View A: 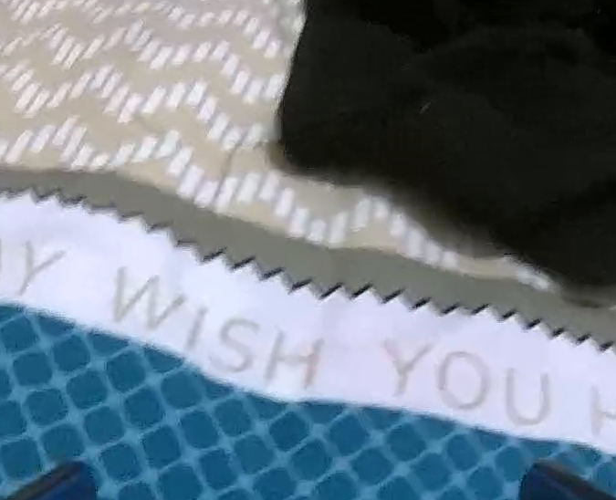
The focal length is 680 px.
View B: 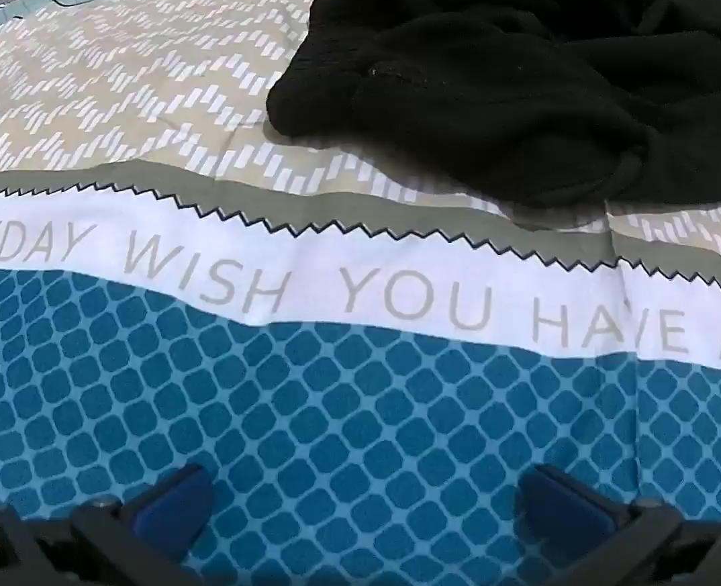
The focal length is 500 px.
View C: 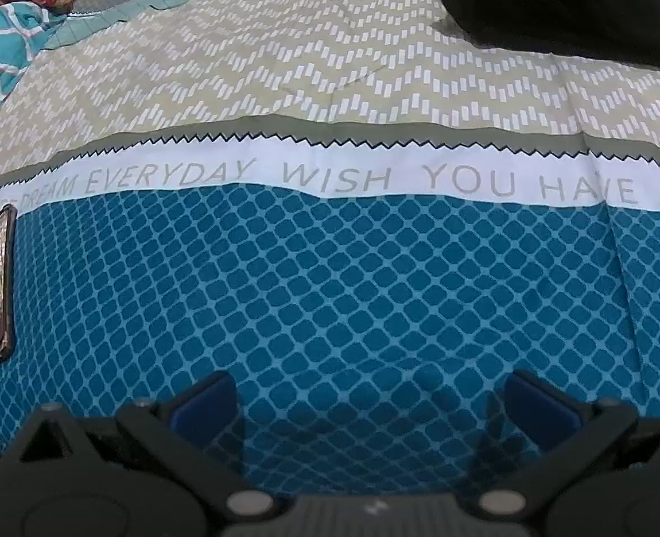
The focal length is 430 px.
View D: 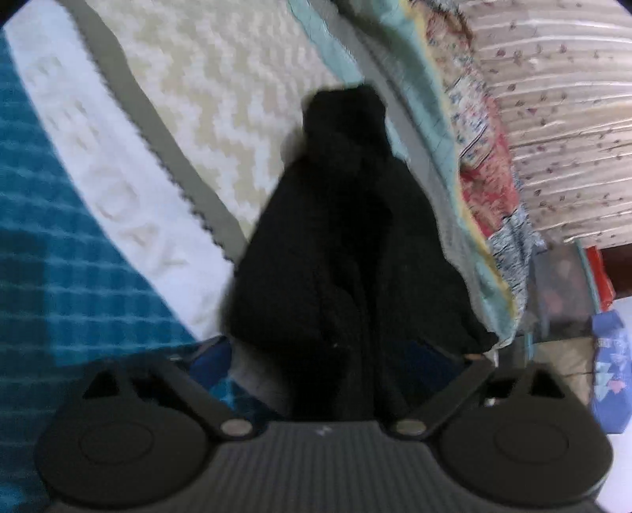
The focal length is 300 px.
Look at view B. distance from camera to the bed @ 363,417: 138 mm
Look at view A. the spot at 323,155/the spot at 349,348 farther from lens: the spot at 323,155
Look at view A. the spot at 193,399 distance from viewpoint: 174 mm
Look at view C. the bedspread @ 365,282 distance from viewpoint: 199 mm
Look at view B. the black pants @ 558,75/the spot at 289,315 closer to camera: the spot at 289,315
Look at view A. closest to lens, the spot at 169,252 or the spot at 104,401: the spot at 104,401
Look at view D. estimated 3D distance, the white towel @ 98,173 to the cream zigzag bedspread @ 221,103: 89 mm
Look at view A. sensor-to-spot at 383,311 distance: 204 mm
